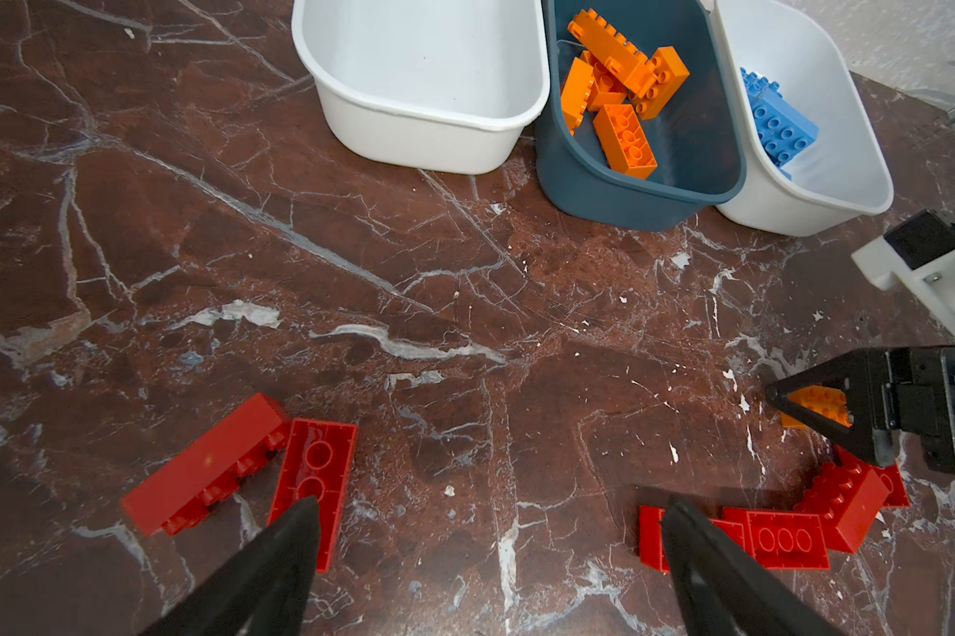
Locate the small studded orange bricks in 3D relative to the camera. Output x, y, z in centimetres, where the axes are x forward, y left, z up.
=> (31.7, -11.9, 15.2)
